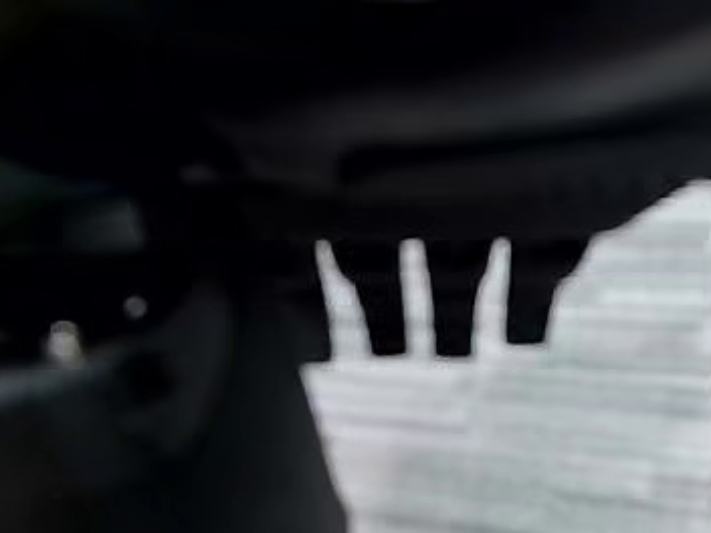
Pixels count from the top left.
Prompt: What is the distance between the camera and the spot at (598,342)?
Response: Approx. 570 mm.

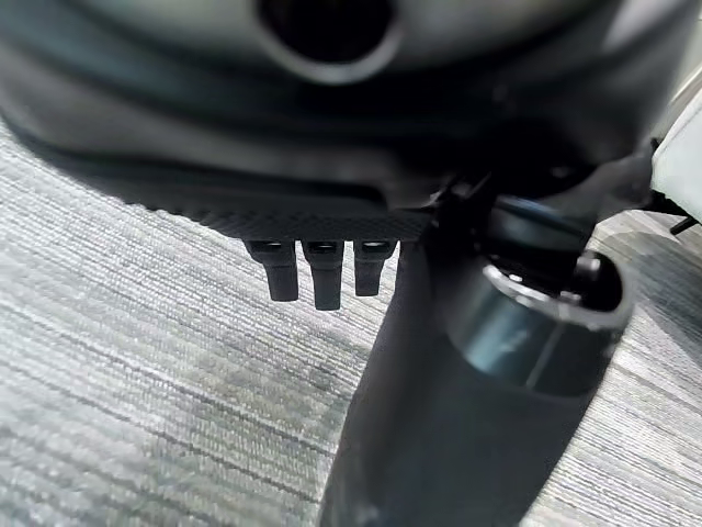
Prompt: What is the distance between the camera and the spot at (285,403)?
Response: Approx. 197 mm.

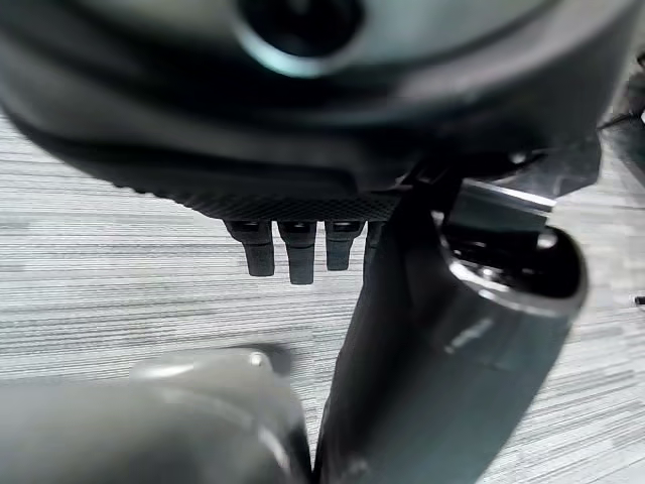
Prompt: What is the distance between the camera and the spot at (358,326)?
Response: Approx. 78 mm.

